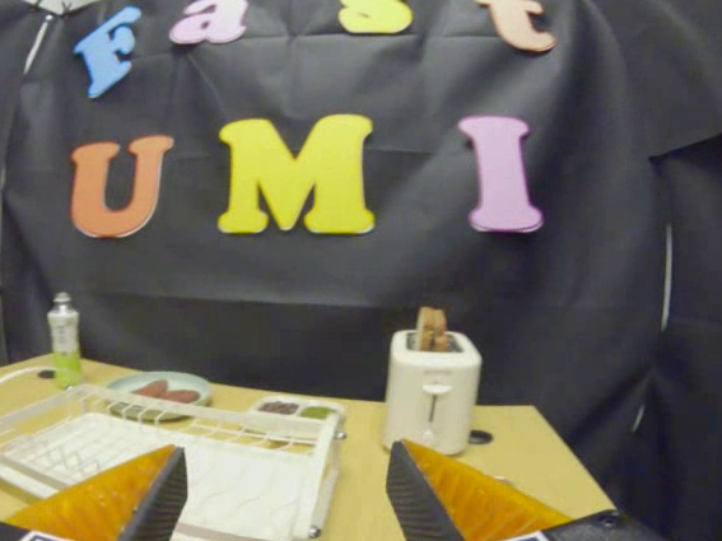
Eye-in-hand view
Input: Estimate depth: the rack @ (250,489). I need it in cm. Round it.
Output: Around 38 cm.
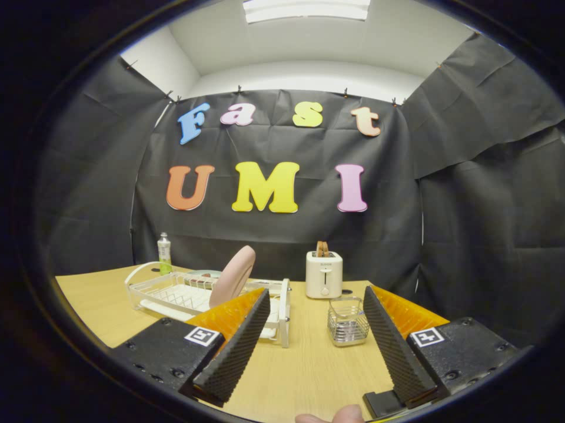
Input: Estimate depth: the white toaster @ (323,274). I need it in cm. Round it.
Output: Around 57 cm.
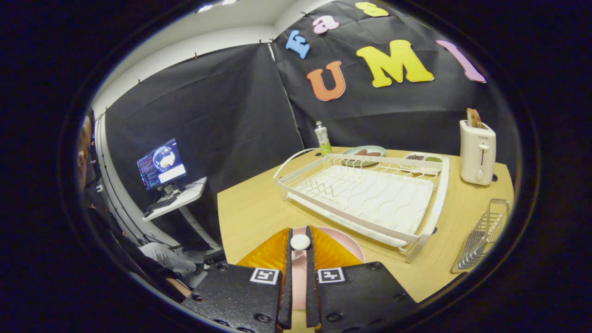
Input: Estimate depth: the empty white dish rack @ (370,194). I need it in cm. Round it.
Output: Around 35 cm.
